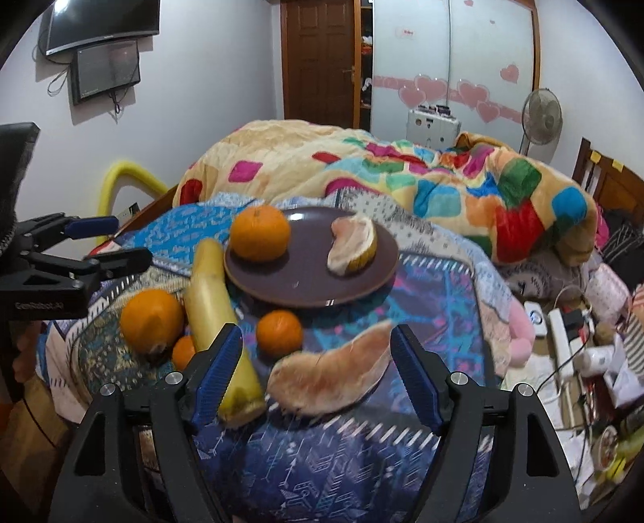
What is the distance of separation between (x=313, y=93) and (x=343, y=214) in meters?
2.580

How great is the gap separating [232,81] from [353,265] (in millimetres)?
2197

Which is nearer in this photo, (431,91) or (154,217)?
(154,217)

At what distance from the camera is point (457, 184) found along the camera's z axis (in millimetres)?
568

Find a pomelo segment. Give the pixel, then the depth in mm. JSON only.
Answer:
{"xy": [352, 246], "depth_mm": 264}

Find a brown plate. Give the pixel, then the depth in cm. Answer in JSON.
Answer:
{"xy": [362, 278], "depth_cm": 24.7}

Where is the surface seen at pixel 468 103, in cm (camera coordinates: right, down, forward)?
(120.3, -128.0, 135.4)

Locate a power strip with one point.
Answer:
(563, 334)

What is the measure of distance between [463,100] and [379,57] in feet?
2.428

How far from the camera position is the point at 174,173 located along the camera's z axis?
4.485ft

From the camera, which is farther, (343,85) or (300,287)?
(343,85)

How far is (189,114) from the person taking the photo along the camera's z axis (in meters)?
1.317

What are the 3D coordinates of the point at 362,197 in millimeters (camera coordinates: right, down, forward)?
(92, -135, 464)

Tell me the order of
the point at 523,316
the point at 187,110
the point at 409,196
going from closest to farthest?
the point at 523,316 → the point at 409,196 → the point at 187,110

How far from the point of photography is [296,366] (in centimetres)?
14.0

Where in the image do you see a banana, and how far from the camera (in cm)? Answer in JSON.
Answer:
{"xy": [217, 318], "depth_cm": 15.8}

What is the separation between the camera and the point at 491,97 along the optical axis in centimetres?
122.6

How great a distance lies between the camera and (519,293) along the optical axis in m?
0.452

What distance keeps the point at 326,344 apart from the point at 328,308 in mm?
39

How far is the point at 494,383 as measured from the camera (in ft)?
0.508

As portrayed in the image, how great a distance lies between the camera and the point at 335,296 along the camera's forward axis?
225 mm
